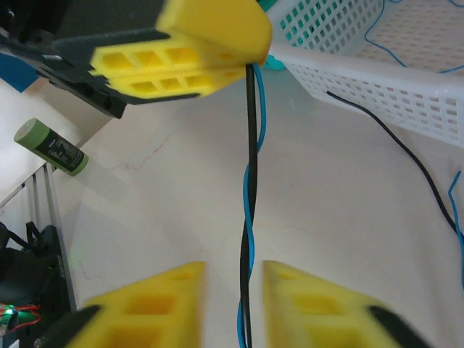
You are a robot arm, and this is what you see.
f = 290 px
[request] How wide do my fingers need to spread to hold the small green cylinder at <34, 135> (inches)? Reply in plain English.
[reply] For the small green cylinder at <34, 135>, the width is 1.9 in.
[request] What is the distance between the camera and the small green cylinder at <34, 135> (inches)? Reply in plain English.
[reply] The small green cylinder at <34, 135> appears at a camera distance of 17.8 in.
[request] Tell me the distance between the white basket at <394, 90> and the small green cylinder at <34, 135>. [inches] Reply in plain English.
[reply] In the real scene, the white basket at <394, 90> and the small green cylinder at <34, 135> are separated by 19.6 in, point to point.
